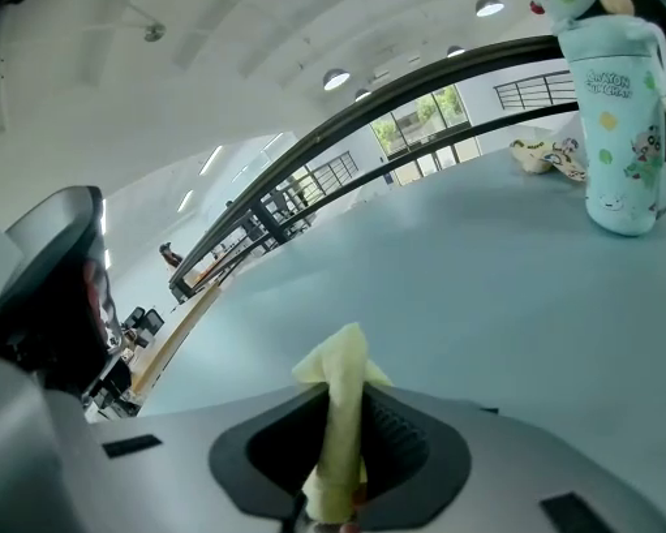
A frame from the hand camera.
Operator: How far away does the point at (422, 224) sit from the point where this was shot? Tell me briefly.
Robot: Approximately 261 millimetres.
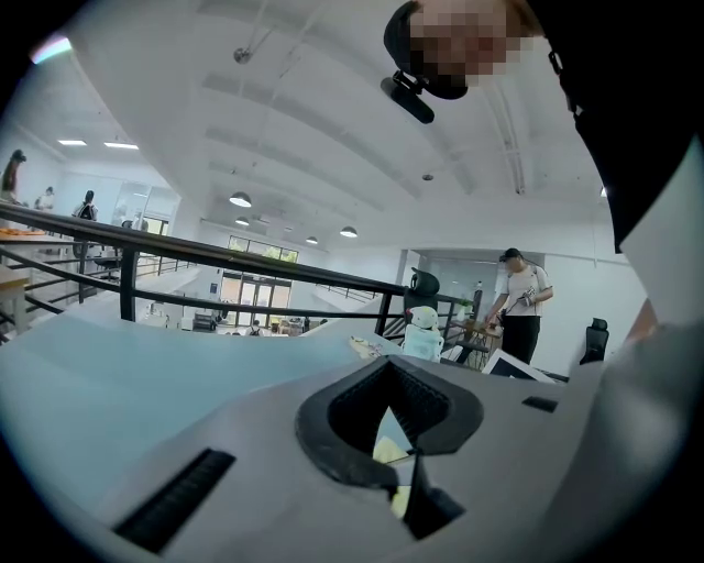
Operator: How far away does the point at (309, 217) sit from the point where this was shot? Tell me briefly.
Robot: Approximately 6688 millimetres.
